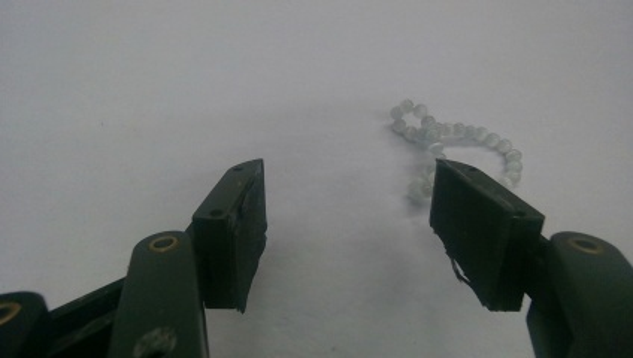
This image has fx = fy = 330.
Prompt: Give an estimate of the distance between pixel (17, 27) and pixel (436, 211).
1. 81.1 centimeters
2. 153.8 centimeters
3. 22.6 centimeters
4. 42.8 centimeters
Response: 3

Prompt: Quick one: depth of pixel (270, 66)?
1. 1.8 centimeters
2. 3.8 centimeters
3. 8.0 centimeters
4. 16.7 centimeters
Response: 4

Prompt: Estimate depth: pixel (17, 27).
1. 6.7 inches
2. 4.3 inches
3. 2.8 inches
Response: 1

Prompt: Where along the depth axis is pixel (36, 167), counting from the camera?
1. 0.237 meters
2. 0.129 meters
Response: 2

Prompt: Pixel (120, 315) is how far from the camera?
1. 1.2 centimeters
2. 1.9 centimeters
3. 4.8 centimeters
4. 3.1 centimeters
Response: 3

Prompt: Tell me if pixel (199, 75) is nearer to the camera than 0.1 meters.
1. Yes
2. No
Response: 2

